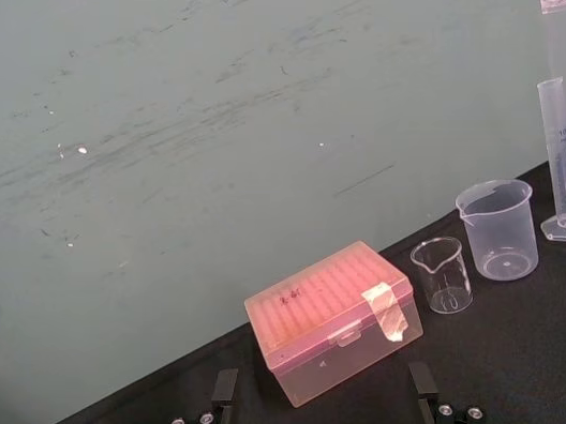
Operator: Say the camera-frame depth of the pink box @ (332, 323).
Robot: 0.309 meters
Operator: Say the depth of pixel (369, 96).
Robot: 0.656 meters
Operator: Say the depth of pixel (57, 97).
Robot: 0.568 meters
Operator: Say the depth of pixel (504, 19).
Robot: 0.672 meters
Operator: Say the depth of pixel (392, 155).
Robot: 0.693 meters
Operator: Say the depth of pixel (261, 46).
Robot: 0.601 meters
